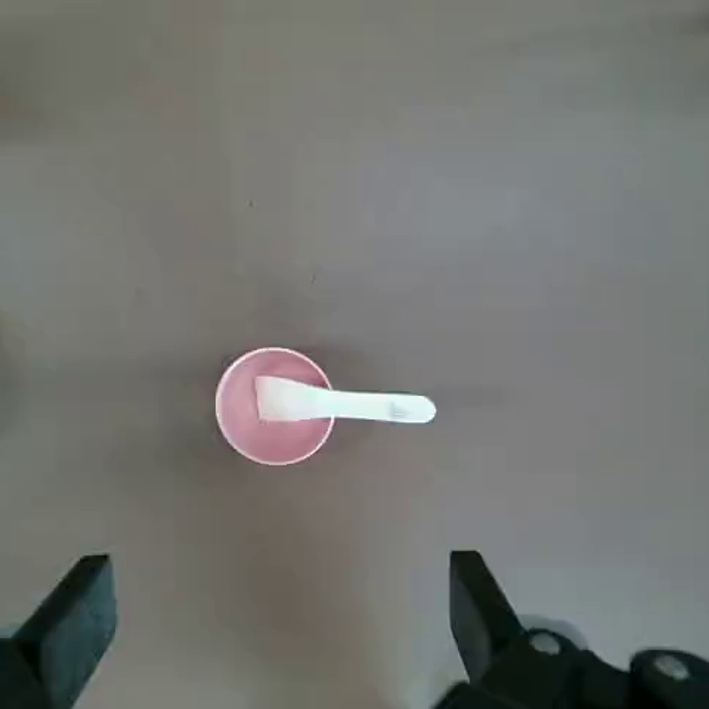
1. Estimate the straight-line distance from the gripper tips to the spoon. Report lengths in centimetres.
39.4
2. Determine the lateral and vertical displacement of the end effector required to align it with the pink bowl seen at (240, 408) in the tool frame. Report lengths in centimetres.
left: 7.5, down: 5.0
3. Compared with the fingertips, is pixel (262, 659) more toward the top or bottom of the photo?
bottom
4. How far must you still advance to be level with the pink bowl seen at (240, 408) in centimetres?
44.0
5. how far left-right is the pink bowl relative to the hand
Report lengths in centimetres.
left: 7.5
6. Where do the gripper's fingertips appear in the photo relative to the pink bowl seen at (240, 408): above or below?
below
